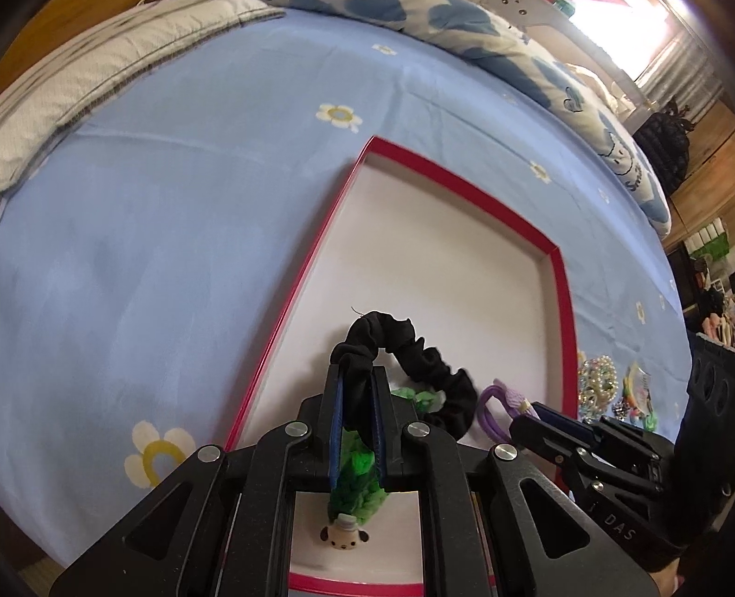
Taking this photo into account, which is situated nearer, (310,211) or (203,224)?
(203,224)

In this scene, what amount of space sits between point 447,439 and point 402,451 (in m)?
0.014

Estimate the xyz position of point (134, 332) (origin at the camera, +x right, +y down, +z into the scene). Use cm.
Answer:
(-12.1, 1.8, 11.2)

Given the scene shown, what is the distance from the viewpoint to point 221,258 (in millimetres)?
148

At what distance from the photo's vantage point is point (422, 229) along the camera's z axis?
0.213m

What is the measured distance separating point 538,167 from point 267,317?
44.7 cm

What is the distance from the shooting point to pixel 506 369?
0.187 metres

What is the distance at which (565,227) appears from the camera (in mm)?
317

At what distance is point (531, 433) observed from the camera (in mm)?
132

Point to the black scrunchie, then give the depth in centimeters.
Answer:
(415,363), 13.8 centimeters

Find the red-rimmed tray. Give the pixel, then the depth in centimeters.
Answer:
(566, 322), 20.7 centimeters

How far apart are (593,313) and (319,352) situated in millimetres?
324

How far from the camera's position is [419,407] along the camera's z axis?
5.44 inches

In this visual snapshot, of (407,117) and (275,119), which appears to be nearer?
(275,119)

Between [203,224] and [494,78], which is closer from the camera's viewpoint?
[203,224]

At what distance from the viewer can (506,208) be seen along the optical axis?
0.767ft

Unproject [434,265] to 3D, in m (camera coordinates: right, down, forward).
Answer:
(0.048, -0.024, 0.201)

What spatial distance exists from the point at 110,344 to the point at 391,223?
0.199 meters

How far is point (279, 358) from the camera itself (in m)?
0.137
